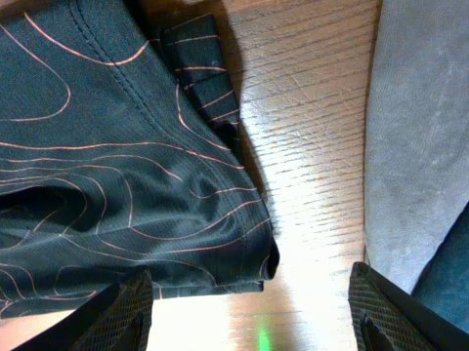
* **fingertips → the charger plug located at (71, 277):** Not found.
